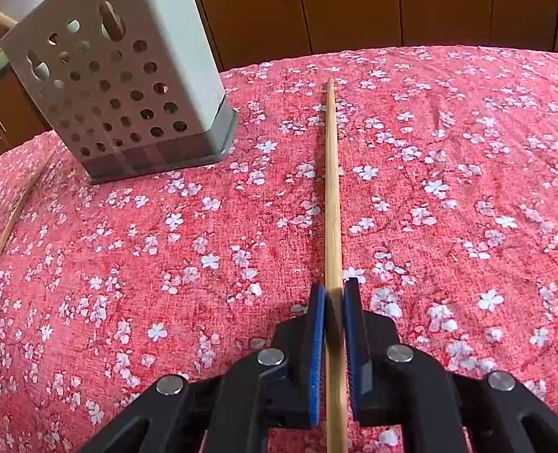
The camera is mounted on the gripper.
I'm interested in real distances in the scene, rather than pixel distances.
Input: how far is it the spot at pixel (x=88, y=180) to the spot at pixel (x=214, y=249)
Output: 16.4cm.
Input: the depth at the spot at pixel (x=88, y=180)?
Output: 24.8cm.
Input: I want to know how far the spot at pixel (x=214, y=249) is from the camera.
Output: 16.5cm.
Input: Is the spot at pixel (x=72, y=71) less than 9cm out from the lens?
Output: No.
